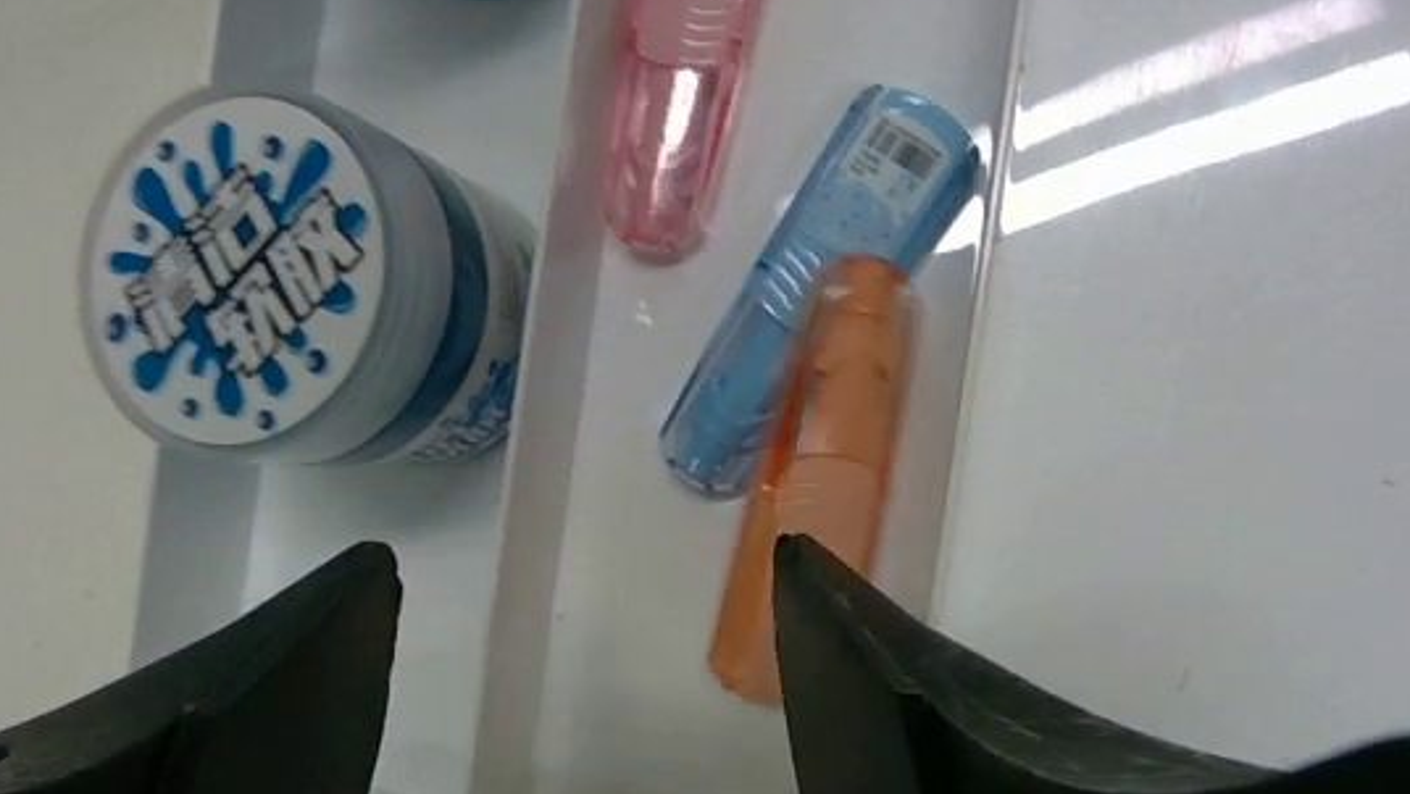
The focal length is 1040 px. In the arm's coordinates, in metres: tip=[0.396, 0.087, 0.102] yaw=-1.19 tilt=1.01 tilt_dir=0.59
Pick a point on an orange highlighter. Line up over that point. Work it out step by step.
Orange highlighter: pixel (814, 479)
Where the gripper would land: (704, 552)
Error right in the image ≈ 0.025 m
Error up in the image ≈ 0.014 m
Image right, in the arm's axes = (cos(yaw), sin(yaw)) = (cos(-1.19), sin(-1.19)) = (0.372, -0.928)
Image up, in the arm's axes = (-sin(yaw), cos(yaw)) = (0.928, 0.372)
Move = error right × image right + error up × image up = 0.025 × (0.372, -0.928) + 0.014 × (0.928, 0.372) = (0.022, -0.018) m
Target = tip + move = (0.396, 0.087) + (0.022, -0.018) = (0.418, 0.069) m
Length of the move = √(0.022² + (-0.018)²) = 0.028 m
Lined up before moving (within 0.02 m)? 0.028 ≥ 0.02, so no
